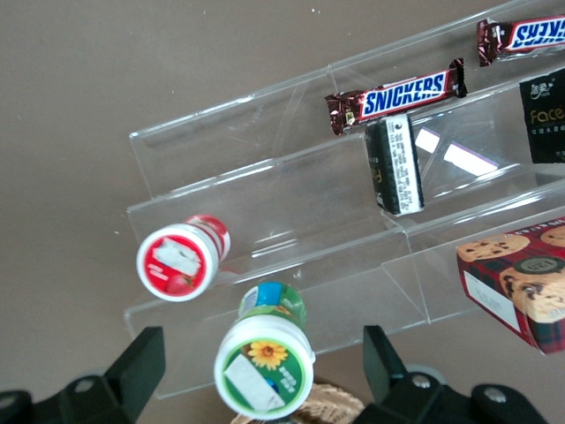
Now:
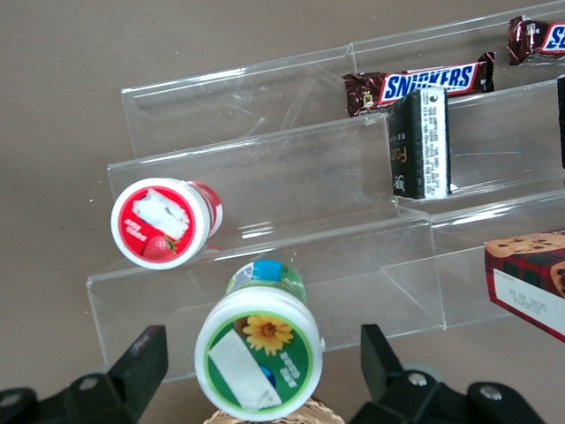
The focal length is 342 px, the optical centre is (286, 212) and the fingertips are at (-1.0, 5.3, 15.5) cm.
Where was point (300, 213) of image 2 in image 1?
[298, 231]
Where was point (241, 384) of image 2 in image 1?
[252, 393]
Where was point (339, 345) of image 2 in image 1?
[339, 346]
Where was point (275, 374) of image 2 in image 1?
[277, 383]
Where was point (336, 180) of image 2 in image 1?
[326, 198]
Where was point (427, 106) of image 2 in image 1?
[394, 133]
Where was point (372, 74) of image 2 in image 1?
[351, 93]
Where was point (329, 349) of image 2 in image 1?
[331, 349]
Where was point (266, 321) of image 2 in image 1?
[265, 345]
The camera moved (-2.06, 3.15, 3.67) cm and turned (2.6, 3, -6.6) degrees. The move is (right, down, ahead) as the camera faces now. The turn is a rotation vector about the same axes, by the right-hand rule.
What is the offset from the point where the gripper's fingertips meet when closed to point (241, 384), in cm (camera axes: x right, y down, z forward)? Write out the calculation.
In image 1: (252, 393)
Lens distortion: small
Without the rotation = (252, 393) rotated by (-2.6, -3, 6.6) degrees = (210, 409)
Disparity in x = 210 - 241 = -31 px
Pixels from centre = 210 - 286 = -76 px
Depth = (focal length * move right - pixels from centre * move ahead) / disparity = (342 * (-2.06) - (-76) * 3.67) / (-31) = (-704.52 - (-278.92)) / (-31) = -425.6 / (-31) = 13.7 cm
Right of the camera = (x - centre x) * depth / focal length = (241 - 286) * 13.7 / 342 = -1.8 cm
Down from the camera = (y - centre y) * depth / focal length = (384 - 212) * 13.7 / 342 = 6.9 cm
From the fingertips = (right, down, depth) - fingertips = (-1.8, 6.9, 13.7) - (-1.0, 5.3, 15.5) = (-0.8, 1.6, -1.8) cm
Between the fingers? maybe
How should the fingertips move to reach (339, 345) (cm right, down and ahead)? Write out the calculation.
In image 1: (339, 346)
Lens distortion: small
Without the rotation = (339, 346) rotated by (-2.6, -3, 6.6) degrees = (305, 368)
Disparity in x = 305 - 339 = -34 px
Pixels from centre = 305 - 286 = 19 px
Depth = (focal length * move right - pixels from centre * move ahead) / disparity = (342 * (-2.06) - 19 * 3.67) / (-34) = (-704.52 - 69.73) / (-34) = -774.25 / (-34) = 22.8 cm
Right of the camera = (x - centre x) * depth / focal length = (339 - 286) * 22.8 / 342 = 3.5 cm
Down from the camera = (y - centre y) * depth / focal length = (345 - 212) * 22.8 / 342 = 8.9 cm
From the fingertips = (right, down, depth) - fingertips = (3.5, 8.9, 22.8) - (-1.0, 5.3, 15.5) = (4.5, 3.6, 7.3) cm
Between the fingers? no
